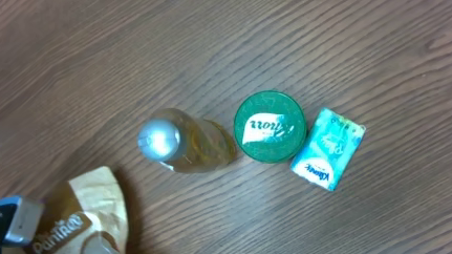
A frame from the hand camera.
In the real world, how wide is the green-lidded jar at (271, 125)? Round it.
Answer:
6 centimeters
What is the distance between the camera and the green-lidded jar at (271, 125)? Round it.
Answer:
30 centimeters
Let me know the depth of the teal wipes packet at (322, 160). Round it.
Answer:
35 centimeters
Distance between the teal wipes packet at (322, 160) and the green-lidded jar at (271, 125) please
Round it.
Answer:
8 centimeters
